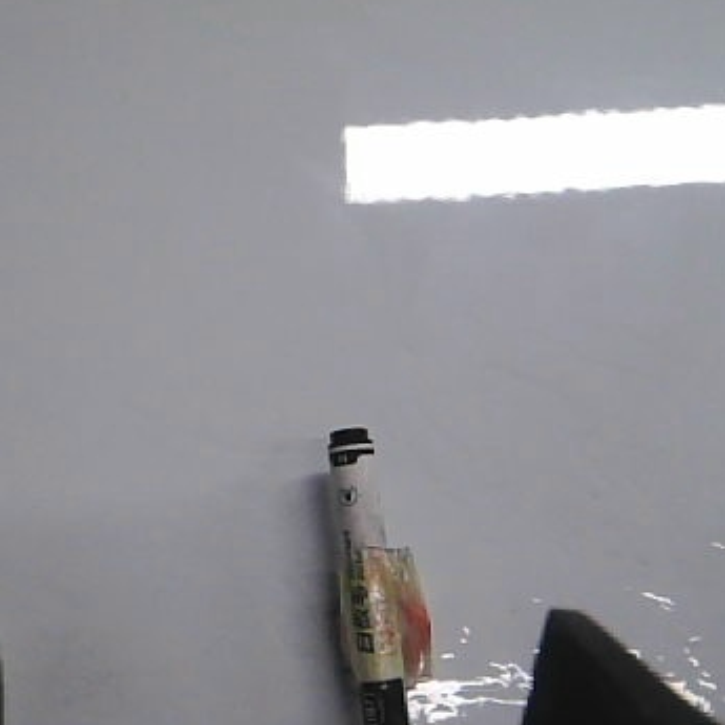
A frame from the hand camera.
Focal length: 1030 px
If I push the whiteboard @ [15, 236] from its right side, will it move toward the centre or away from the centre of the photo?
away from the centre

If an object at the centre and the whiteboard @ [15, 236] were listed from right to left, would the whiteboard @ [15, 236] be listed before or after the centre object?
after

